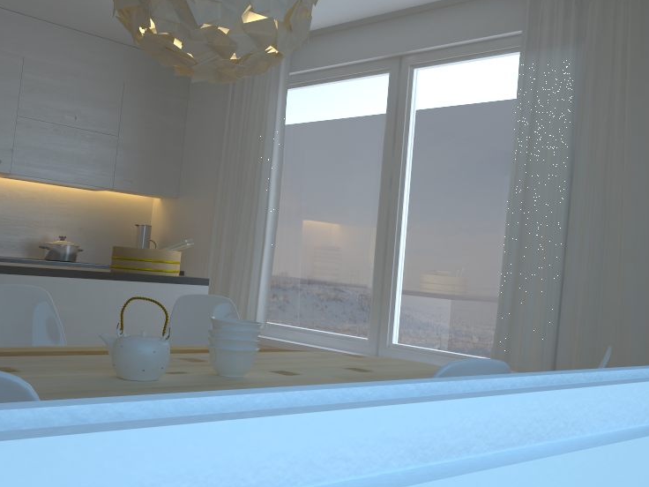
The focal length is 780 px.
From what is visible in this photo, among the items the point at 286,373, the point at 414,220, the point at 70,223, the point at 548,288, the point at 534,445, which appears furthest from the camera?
the point at 70,223

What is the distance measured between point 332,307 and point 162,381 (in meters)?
3.25

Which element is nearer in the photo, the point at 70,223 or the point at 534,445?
the point at 534,445

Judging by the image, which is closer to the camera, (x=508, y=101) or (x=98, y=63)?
(x=508, y=101)

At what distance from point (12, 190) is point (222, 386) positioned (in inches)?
180

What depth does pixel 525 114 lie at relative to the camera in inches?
163

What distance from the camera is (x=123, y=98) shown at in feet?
20.4

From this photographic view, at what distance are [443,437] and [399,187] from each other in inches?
180

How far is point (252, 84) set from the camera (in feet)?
19.4

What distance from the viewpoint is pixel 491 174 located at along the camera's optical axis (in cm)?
443

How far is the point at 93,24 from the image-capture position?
18.8 feet

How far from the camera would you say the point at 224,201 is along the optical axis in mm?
6002

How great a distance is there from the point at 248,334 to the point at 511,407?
186 cm

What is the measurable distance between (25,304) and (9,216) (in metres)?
3.32

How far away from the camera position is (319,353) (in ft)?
10.0

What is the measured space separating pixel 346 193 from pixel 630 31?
85.6 inches

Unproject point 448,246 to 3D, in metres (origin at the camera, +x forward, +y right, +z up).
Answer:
(4.61, 0.74, -0.02)

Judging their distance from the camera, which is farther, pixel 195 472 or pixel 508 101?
pixel 508 101

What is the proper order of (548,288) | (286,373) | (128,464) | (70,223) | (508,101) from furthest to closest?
(70,223) > (508,101) > (548,288) > (286,373) > (128,464)

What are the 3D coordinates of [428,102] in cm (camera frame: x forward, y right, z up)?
(481, 65, 88)

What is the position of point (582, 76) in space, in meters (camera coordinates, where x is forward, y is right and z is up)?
(3.89, 1.31, 0.85)

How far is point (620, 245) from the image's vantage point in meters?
3.68

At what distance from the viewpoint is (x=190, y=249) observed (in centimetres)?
638
